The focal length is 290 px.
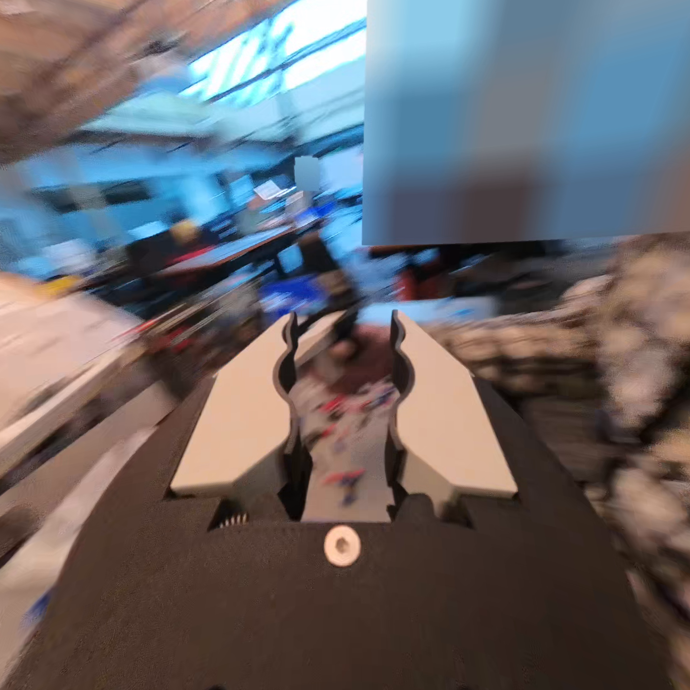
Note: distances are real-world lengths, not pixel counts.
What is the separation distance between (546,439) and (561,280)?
953mm

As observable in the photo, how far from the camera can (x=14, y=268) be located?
15.742 feet

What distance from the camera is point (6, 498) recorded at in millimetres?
465

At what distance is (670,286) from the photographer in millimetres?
202

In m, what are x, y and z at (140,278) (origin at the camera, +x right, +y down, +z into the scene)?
(-2.354, -0.764, 3.335)

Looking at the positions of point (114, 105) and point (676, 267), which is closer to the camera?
point (676, 267)

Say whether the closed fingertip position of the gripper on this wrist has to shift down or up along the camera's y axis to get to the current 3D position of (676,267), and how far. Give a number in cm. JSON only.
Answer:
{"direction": "up", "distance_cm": 3.8}

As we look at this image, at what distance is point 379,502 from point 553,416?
0.724 ft

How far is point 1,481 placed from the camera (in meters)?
1.007

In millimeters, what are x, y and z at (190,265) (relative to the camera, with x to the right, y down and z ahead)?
(-1310, -673, 2457)

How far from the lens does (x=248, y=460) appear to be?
67 mm

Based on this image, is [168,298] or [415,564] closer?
[415,564]

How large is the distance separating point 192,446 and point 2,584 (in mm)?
519

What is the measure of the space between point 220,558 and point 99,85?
6.573 metres

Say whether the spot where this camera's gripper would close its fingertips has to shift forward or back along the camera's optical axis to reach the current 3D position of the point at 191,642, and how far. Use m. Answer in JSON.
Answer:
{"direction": "back", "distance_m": 0.112}

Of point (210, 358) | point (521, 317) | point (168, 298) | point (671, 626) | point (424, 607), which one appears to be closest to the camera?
point (424, 607)

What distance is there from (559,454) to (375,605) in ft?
1.134

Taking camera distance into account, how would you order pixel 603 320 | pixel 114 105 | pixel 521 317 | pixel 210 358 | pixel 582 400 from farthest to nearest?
pixel 114 105
pixel 210 358
pixel 521 317
pixel 582 400
pixel 603 320

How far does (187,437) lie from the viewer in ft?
0.238

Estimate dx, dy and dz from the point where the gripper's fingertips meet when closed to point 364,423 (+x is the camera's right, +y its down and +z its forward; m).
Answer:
(0.028, 0.131, 0.277)

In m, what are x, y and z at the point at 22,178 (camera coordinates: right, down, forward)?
(-5.401, -2.786, 4.843)

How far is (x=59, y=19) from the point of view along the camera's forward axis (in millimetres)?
3308

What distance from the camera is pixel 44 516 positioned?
414 mm

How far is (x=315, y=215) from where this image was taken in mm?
3950

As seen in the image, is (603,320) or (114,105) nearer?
(603,320)

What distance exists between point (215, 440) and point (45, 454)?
1.395 metres

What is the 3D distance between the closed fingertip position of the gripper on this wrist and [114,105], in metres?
6.501
